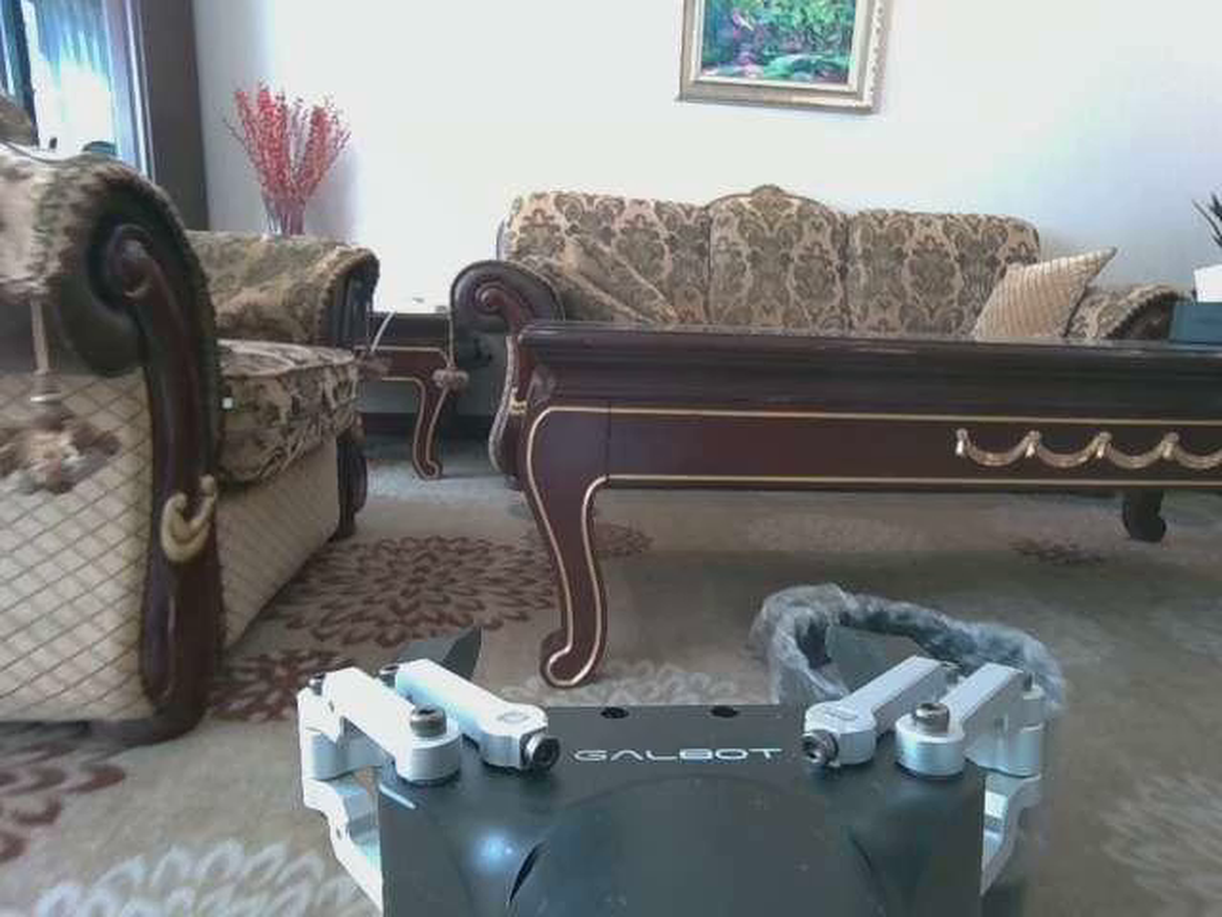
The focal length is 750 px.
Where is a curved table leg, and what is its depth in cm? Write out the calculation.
Position in the image: (566, 472)
Endpoints: (561, 409), (569, 686)
Size in the image = sqrt((569 - 561)^2 + (686 - 409)^2) = 277 px
Actual size: about 40.6 cm
Depth = focal length * actual size / size in the image = 750 * 40.6 / 277 = 109.9 cm
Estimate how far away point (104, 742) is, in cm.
91.4
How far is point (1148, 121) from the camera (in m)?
3.133
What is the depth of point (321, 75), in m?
2.826
